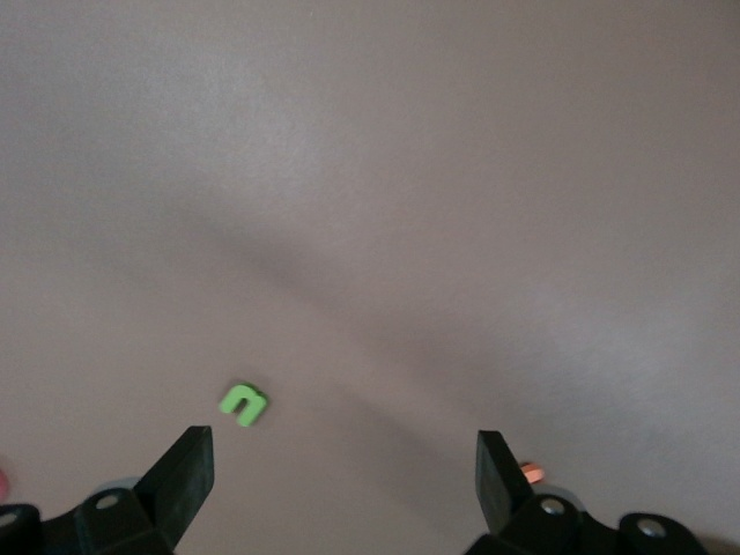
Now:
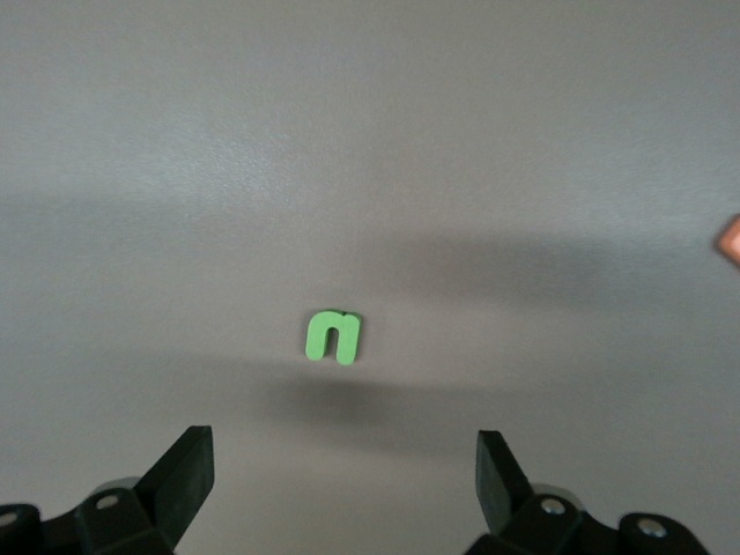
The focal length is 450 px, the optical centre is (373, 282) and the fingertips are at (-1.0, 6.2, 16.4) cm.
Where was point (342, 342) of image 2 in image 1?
[247, 411]
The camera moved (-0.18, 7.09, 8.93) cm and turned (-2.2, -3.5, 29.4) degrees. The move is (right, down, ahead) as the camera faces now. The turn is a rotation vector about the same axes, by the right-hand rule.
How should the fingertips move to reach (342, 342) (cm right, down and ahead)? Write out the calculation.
Same point in image 1: (247, 411)
Lens distortion: small
Corrected for the turn = (247, 411) rotated by (2.2, 3.5, -29.4) degrees = (349, 429)
Parallax in y = 429 - 342 = 87 px
Pixels from centre = 429 - 282 = 147 px
Depth = (focal length · move down - pixels from centre · move ahead) / parallax = (450 · 7.09 - 147 · 8.93) / 87 = (3190.5 - 1312.71) / 87 = 1877.79 / 87 = 21.6 cm
Right of the camera = (x - centre x) · depth / focal length = (342 - 373) · 21.6 / 450 = -1.5 cm
Down from the camera = (y - centre y) · depth / focal length = (342 - 282) · 21.6 / 450 = 2.9 cm
Offset = (right, down, depth) - fingertips = (-1.5, 2.9, 21.6) - (-1.0, 6.2, 16.4) = (-0.5, -3.3, 5.2) cm
Between the fingers? no
